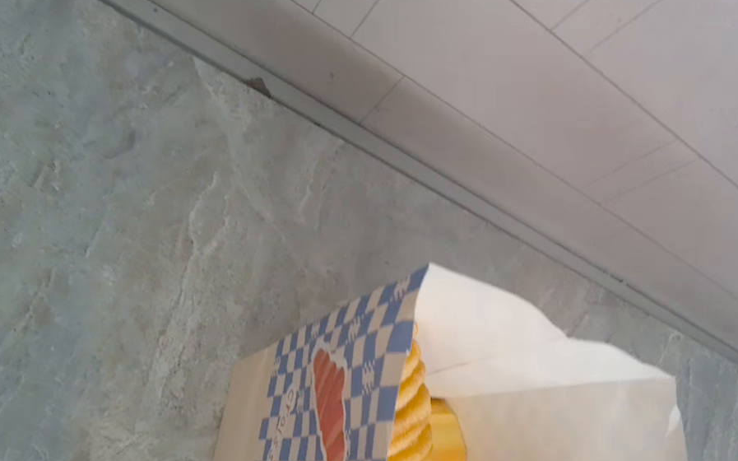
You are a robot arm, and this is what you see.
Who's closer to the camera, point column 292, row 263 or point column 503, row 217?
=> point column 292, row 263
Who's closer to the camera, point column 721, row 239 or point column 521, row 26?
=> point column 521, row 26
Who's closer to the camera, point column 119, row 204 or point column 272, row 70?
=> point column 119, row 204
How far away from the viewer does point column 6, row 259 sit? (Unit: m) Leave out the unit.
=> 0.383
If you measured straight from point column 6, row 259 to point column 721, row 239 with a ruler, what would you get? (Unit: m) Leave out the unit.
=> 0.689
